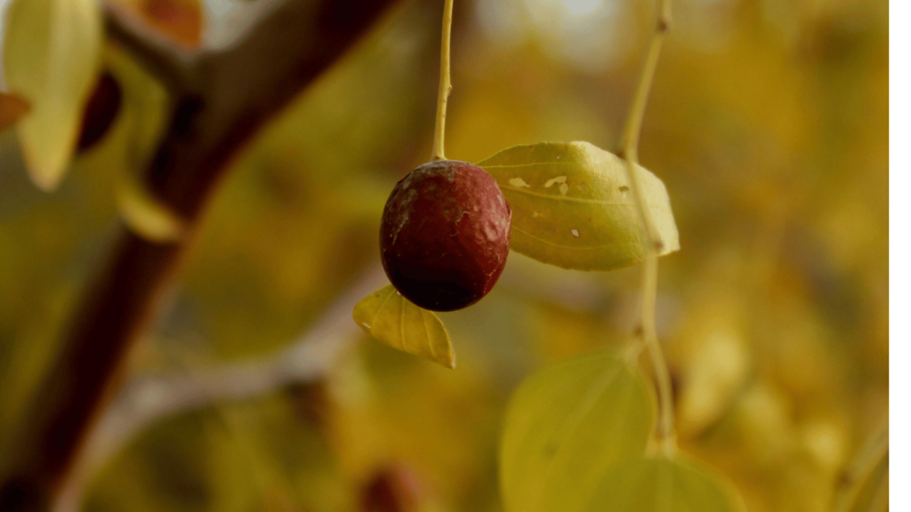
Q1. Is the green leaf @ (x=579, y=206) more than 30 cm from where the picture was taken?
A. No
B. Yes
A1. A

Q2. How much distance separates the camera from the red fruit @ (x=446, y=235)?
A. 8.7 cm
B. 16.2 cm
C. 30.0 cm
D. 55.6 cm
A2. B

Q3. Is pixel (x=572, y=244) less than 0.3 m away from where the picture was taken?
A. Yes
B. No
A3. A

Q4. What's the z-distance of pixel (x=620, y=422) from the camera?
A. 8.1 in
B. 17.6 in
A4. A

